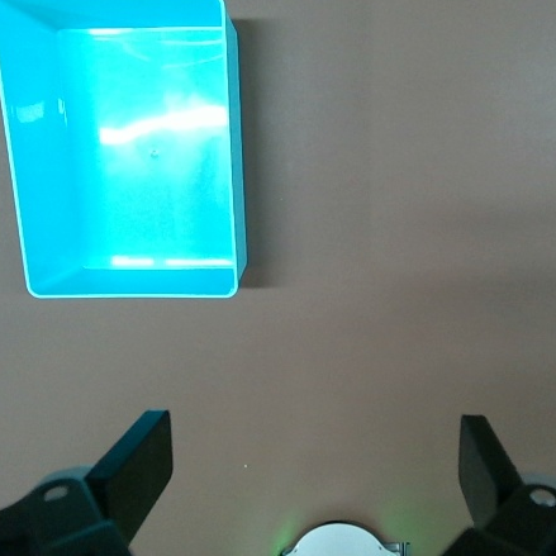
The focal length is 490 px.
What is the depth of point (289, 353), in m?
0.670
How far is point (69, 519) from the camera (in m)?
0.097
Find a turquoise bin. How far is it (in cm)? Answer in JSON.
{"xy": [119, 81], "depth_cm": 60.1}
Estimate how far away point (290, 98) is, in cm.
60.4
